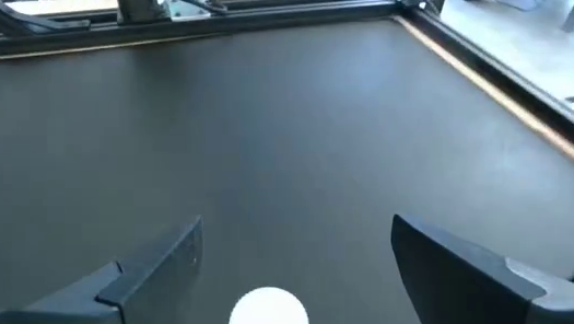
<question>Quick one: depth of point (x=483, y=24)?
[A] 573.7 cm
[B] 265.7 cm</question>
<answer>[B]</answer>
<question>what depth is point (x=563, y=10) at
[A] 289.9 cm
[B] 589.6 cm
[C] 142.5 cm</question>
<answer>[A]</answer>
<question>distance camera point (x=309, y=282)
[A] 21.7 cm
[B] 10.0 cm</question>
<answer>[A]</answer>
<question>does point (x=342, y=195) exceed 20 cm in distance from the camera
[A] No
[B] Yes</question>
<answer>[B]</answer>
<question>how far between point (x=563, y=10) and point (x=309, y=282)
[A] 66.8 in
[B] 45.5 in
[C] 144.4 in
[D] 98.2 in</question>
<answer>[C]</answer>
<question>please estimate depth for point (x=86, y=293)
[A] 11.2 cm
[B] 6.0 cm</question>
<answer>[B]</answer>
